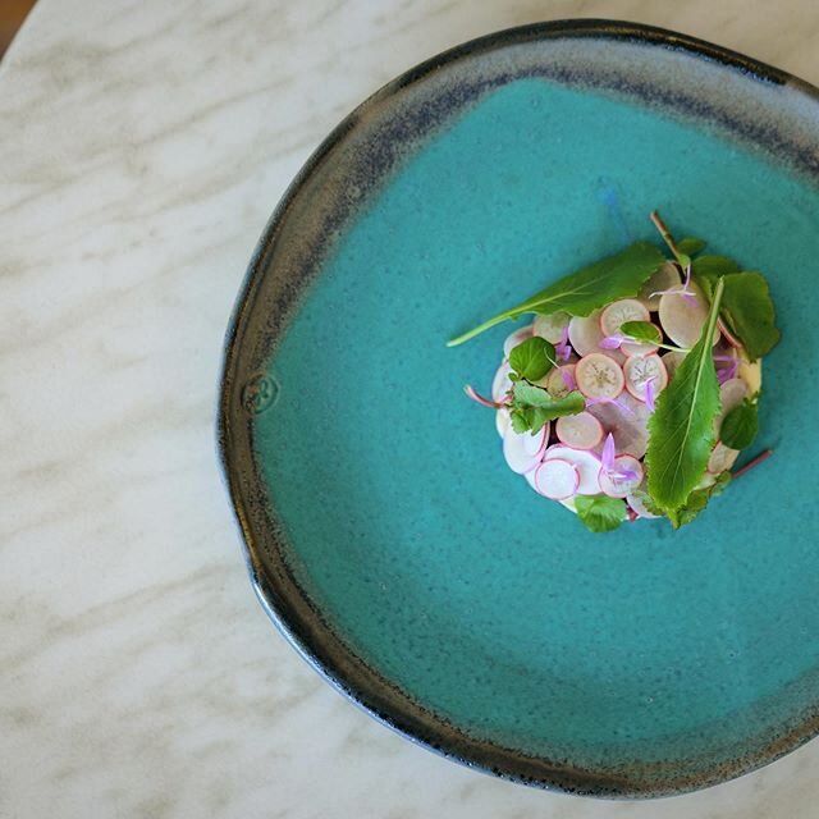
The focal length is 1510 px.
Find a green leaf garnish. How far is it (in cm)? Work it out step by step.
Position in the image: (683, 422)
Opposite edges: (666, 512), (719, 282)
Span in pixels = sqrt((719 - 666)^2 + (512 - 282)^2) = 236 px
True span: about 8.1 cm
Depth = focal length * true span / span in pixels = 1510 * 8.1 / 236 = 51.8 cm
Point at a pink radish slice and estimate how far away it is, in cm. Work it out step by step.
Position in the image: (625, 424)
Opposite edges: (609, 403), (644, 453)
Span in pixels = sqrt((644 - 609)^2 + (453 - 403)^2) = 61 px
True span: about 2.2 cm
Depth = focal length * true span / span in pixels = 1510 * 2.2 / 61 = 54.5 cm
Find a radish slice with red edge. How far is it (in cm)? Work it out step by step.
Position in the image: (685, 316)
Opposite edges: (676, 288), (692, 346)
Span in pixels = sqrt((692 - 676)^2 + (346 - 288)^2) = 60 px
True span: about 2.1 cm
Depth = focal length * true span / span in pixels = 1510 * 2.1 / 60 = 52.9 cm
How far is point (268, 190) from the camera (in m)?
0.567
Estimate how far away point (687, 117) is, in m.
0.550
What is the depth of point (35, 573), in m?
0.574
